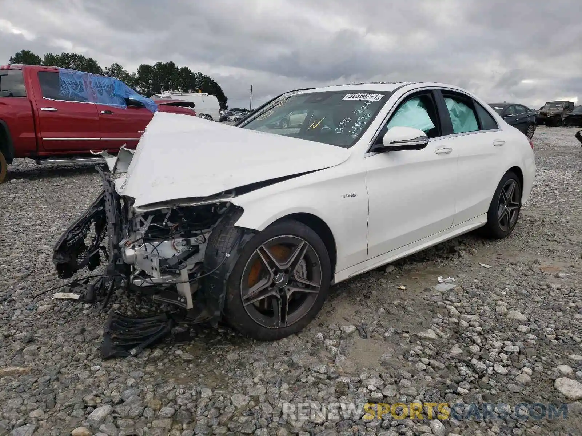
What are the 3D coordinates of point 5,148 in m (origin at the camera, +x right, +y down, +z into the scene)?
(-4.84, -1.18, 7.19)

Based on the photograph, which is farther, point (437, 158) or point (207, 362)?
point (437, 158)

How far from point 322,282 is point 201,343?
856 millimetres

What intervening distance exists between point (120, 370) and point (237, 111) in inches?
2514

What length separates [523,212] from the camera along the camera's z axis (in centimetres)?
600

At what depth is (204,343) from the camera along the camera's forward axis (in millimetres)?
2662

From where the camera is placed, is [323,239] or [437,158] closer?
[323,239]

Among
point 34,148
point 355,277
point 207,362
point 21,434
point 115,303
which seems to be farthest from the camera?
point 34,148

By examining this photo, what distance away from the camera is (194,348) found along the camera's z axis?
8.55 feet

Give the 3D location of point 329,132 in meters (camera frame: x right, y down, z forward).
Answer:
(0.29, -0.66, 3.25)

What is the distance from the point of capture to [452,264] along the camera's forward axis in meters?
4.05

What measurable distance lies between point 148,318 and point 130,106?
6973mm

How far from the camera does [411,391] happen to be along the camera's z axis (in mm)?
2240

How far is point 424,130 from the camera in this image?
362cm

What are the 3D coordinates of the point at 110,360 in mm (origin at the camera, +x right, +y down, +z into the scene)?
(-1040, 826, 2447)

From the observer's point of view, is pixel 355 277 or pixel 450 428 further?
pixel 355 277

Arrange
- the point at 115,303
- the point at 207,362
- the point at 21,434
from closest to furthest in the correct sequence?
1. the point at 21,434
2. the point at 207,362
3. the point at 115,303

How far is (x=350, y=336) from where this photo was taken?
109 inches

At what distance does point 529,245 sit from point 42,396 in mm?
4545

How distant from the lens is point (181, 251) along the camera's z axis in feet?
7.91

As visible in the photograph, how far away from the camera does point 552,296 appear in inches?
131

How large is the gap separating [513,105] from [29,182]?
1700 cm

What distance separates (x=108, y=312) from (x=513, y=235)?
4297 mm
